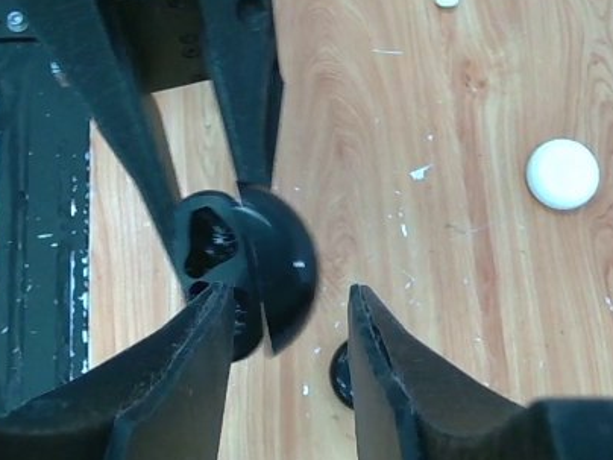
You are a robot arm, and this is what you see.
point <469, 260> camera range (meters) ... 0.40
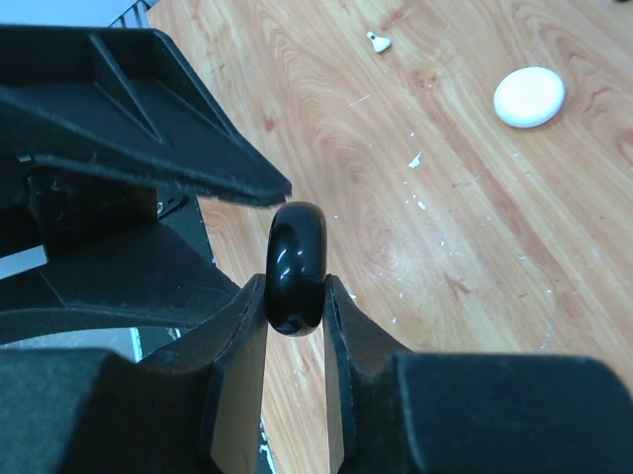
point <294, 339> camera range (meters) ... 0.35
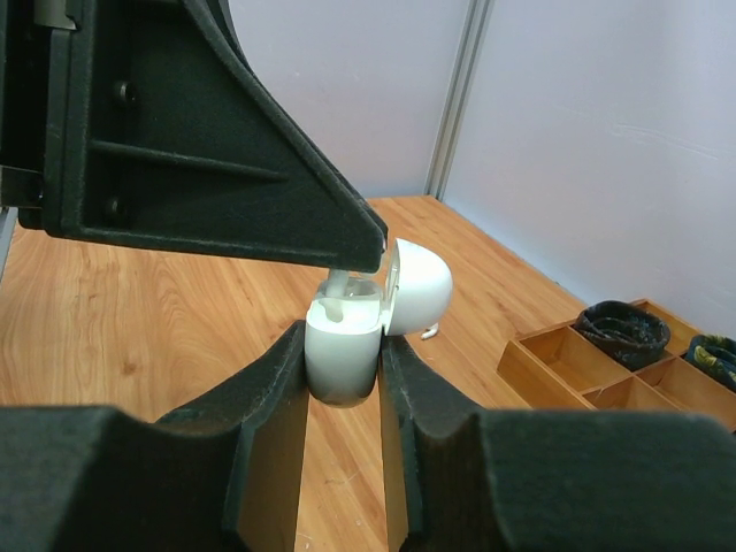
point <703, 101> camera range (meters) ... 0.52
